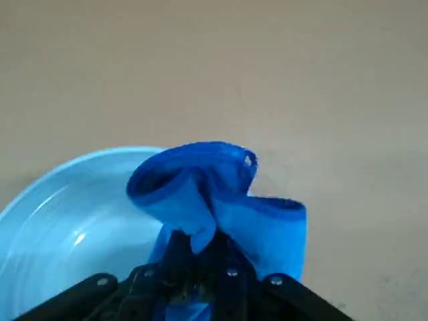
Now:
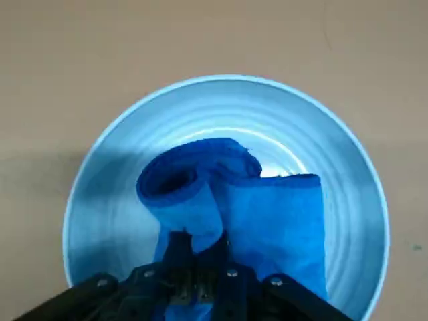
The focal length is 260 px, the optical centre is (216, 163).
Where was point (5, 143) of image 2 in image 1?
out of view
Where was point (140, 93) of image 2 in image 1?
[59, 160]
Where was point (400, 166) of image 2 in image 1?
[320, 222]
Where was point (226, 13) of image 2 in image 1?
[144, 79]
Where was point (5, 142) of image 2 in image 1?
out of view
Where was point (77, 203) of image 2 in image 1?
out of view
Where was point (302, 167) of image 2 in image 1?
hidden
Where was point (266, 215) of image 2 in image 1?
hidden
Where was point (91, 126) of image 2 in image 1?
[11, 193]
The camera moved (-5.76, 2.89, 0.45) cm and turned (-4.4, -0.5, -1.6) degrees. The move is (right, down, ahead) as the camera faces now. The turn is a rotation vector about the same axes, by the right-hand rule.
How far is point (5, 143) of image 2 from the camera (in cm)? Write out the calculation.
Same point in image 1: out of view, so can't triangulate
Depth by eye ≈ 17.6 cm
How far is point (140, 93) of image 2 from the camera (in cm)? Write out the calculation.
Same point in image 1: (59, 160)
Lens distortion: small
Without the rotation = (59, 160) rotated by (4.4, 0.5, 1.6) degrees = (62, 136)
Disparity in x = 62 − 140 = -78 px
Pixels from centre = 62 − 216 = -154 px
Depth = (focal length × move right − pixels from centre × move ahead) ÷ disparity = (260 × (-5.76) − (-154) × 0.45) ÷ (-78) = (-1497.6 − (-69.3)) ÷ (-78) = -1428.3 ÷ (-78) = 18.3 cm
